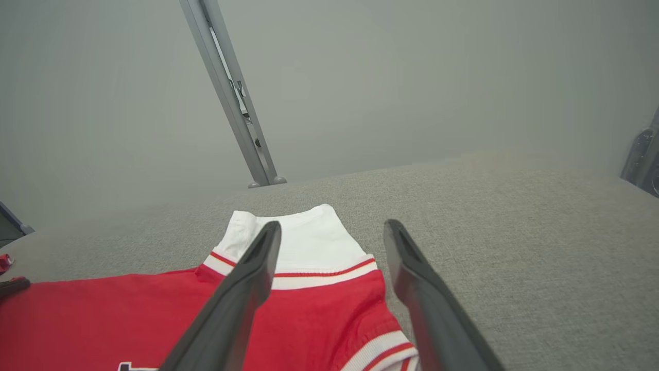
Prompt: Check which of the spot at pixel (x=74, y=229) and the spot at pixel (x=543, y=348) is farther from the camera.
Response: The spot at pixel (x=74, y=229)

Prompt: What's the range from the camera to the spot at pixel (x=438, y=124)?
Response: 62.1 cm

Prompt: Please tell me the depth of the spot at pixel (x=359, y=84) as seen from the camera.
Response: 59.1 cm

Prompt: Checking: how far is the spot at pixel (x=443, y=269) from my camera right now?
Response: 19.7 cm

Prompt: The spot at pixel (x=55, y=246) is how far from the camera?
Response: 38.0 cm

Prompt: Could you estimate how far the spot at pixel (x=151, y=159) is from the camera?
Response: 72.0 cm

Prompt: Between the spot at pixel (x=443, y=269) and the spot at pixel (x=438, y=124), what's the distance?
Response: 50.7 cm

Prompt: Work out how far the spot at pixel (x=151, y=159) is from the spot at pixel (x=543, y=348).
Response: 87.0 cm

